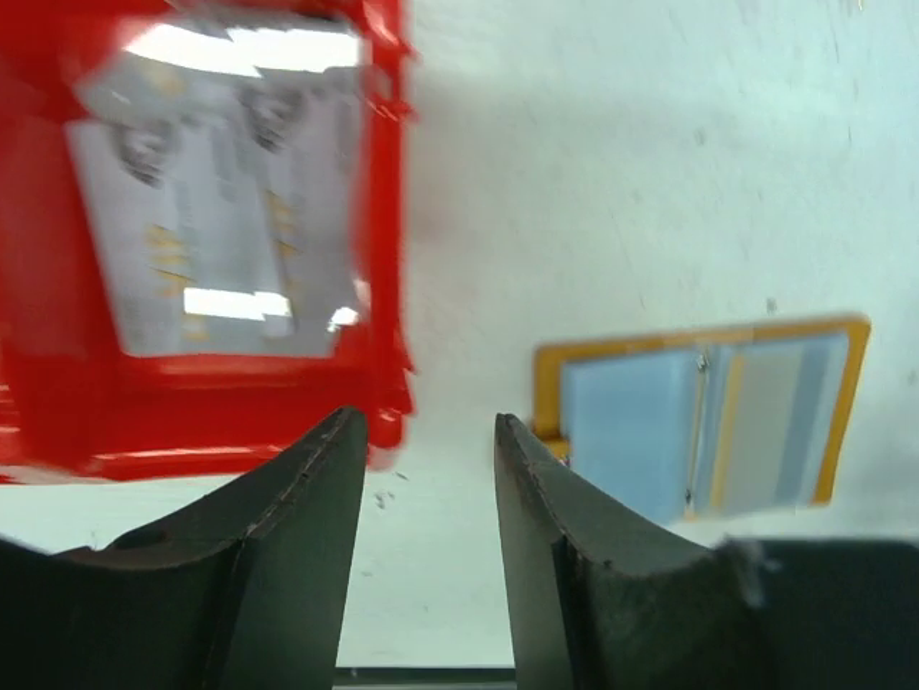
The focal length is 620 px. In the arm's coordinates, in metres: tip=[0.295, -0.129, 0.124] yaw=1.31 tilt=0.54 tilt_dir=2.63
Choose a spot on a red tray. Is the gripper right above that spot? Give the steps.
Red tray: pixel (385, 288)
Going straight down, the gripper lands at: (396, 291)
Error right in the picture ≈ -0.008 m
Error up in the picture ≈ 0.021 m
Picture right, in the arm's axes = (cos(yaw), sin(yaw)) = (cos(1.31), sin(1.31)) = (0.258, 0.966)
Picture up, in the arm's axes = (-sin(yaw), cos(yaw)) = (-0.966, 0.258)
Move = error right * picture right + error up * picture up = -0.008 * (0.258, 0.966) + 0.021 * (-0.966, 0.258) = (-0.022, -0.002) m
Target = tip + move = (0.295, -0.129) + (-0.022, -0.002) = (0.273, -0.131) m
Distance to move = sqrt((-0.022)^2 + (-0.002)^2) = 0.022 m
Lined up (within 0.02 m)? 0.022 >= 0.02, so no
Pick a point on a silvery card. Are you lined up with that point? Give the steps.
Silvery card: pixel (218, 217)
Going straight down, the gripper lands at: (396, 291)
Error right in the picture ≈ -0.064 m
Error up in the picture ≈ 0.035 m
Picture right, in the arm's axes = (cos(yaw), sin(yaw)) = (cos(1.31), sin(1.31)) = (0.258, 0.966)
Picture up, in the arm's axes = (-sin(yaw), cos(yaw)) = (-0.966, 0.258)
Move = error right * picture right + error up * picture up = -0.064 * (0.258, 0.966) + 0.035 * (-0.966, 0.258) = (-0.050, -0.053) m
Target = tip + move = (0.295, -0.129) + (-0.050, -0.053) = (0.245, -0.182) m
Distance to move = sqrt((-0.050)^2 + (-0.053)^2) = 0.073 m
Lined up (within 0.02 m)? 0.073 >= 0.02, so no
